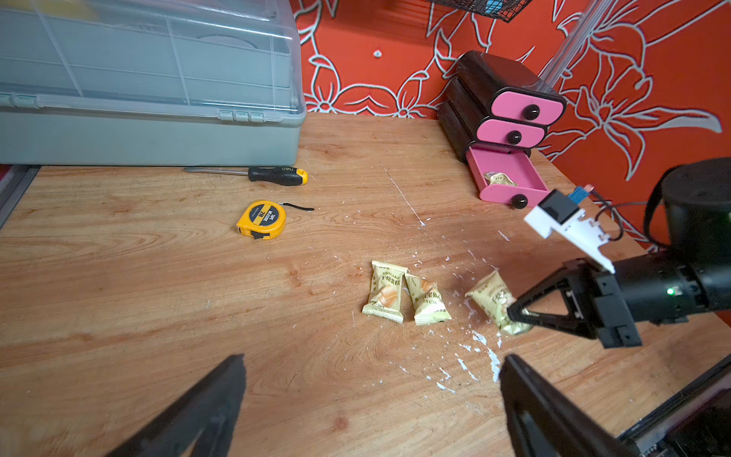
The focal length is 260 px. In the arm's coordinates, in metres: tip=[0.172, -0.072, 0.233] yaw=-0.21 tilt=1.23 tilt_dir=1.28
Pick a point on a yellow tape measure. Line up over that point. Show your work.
Yellow tape measure: pixel (262, 221)
Going straight down, the gripper lands at: (315, 434)
Offset right in the picture ≈ -0.109 m
Offset up in the picture ≈ 0.224 m
Picture right, in the arm's axes = (cos(yaw), sin(yaw)) = (cos(-0.21), sin(-0.21)) = (0.978, -0.208)
Picture up, in the arm's axes = (-sin(yaw), cos(yaw)) = (0.208, 0.978)
Move = offset right × picture right + offset up × picture up = -0.109 × (0.978, -0.208) + 0.224 × (0.208, 0.978) = (-0.060, 0.242) m
New position = tip + move = (0.172, -0.072) + (-0.060, 0.242) = (0.112, 0.170) m
Length of the move = √((-0.060)² + 0.242²) = 0.249 m
Lined up to begin with (within 0.02 m)? 0.249 ≥ 0.02, so no
